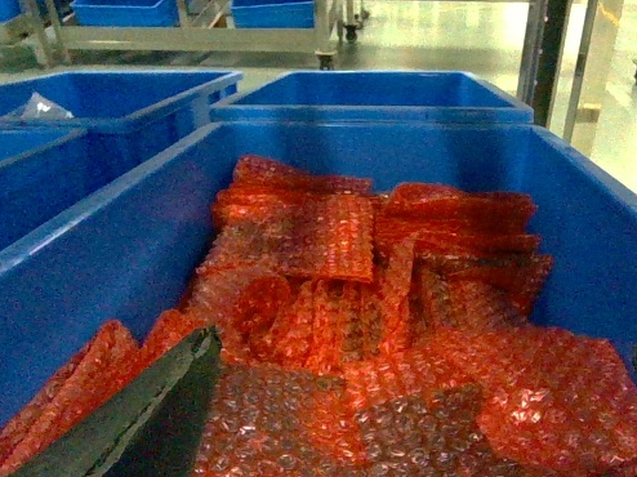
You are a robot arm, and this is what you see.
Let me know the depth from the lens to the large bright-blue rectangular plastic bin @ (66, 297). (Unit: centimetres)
27.0
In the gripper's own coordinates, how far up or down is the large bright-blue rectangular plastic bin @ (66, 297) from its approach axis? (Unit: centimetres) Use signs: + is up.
-9.7
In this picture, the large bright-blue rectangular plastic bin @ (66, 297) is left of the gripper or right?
left
